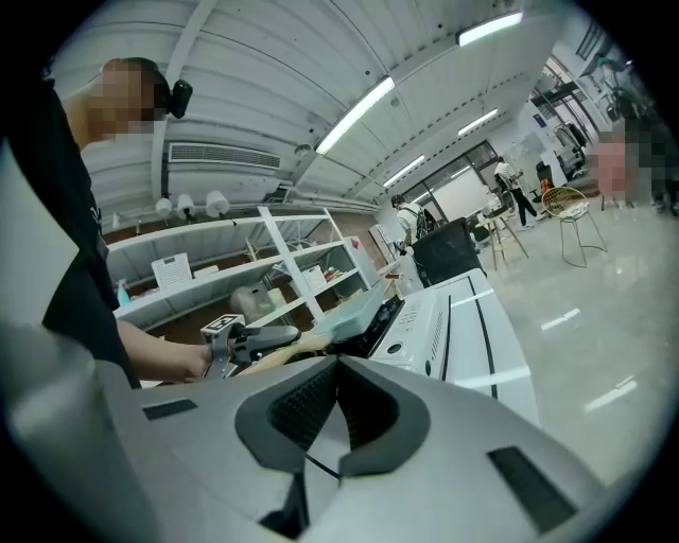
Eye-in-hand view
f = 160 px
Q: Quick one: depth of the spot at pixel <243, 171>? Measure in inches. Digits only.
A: 59.3
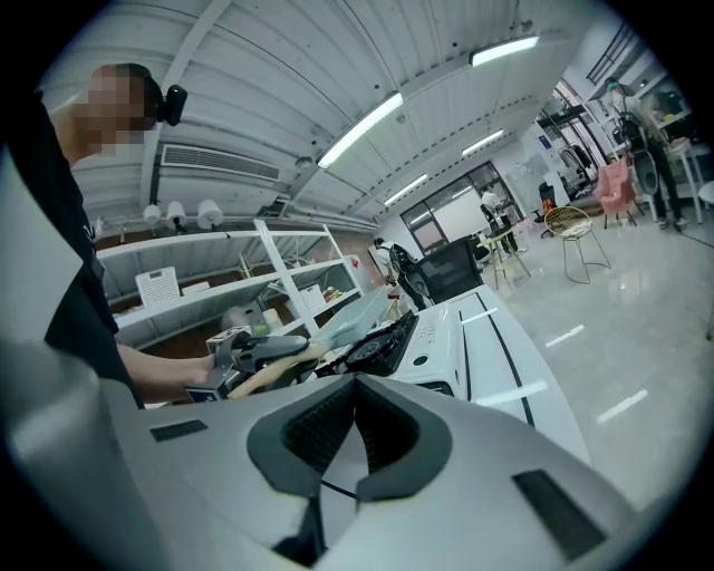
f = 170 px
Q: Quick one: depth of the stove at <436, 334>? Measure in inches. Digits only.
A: 10.8
